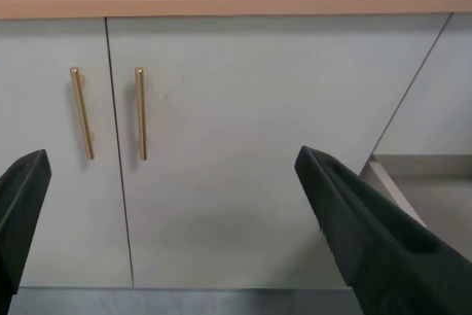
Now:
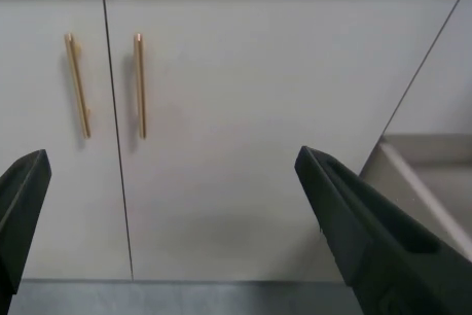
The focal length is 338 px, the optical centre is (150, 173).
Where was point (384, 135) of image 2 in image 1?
[374, 153]
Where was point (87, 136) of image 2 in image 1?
[91, 157]
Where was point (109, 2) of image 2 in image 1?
[113, 39]
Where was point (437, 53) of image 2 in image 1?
[423, 81]
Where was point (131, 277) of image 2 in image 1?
[131, 283]
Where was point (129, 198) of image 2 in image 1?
[130, 212]
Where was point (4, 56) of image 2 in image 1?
[12, 83]
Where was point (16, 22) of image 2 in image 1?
[24, 53]
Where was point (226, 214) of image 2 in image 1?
[224, 227]
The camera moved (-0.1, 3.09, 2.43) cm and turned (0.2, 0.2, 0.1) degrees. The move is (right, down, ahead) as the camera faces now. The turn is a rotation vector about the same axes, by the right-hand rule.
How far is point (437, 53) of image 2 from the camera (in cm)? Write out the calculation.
Match in image 1: (423, 81)
Lens distortion: too large to triangulate
Estimated depth ~ 42.9 cm
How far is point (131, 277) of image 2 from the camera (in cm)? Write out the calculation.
Match in image 1: (131, 283)
Lens distortion: small
Corrected for the turn = (131, 283) rotated by (-0.2, -0.2, -0.1) degrees = (130, 284)
Disparity in y = 284 - 277 = 7 px, too small to triangulate
Estimated depth ~ 82.6 cm
